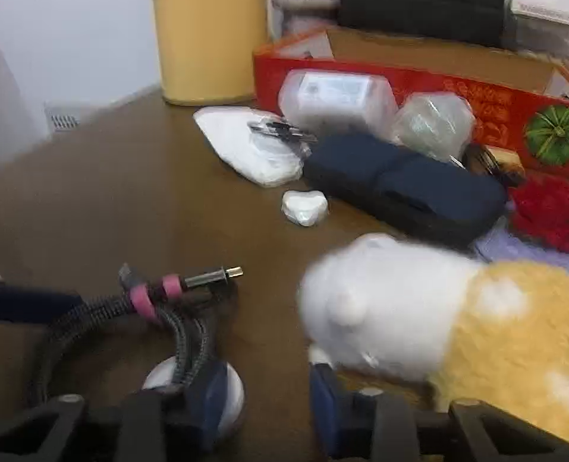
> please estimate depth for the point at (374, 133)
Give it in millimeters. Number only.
325
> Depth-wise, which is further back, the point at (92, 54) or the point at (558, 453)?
point at (92, 54)
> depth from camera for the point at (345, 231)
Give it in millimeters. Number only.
266
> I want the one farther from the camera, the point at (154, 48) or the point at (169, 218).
point at (154, 48)
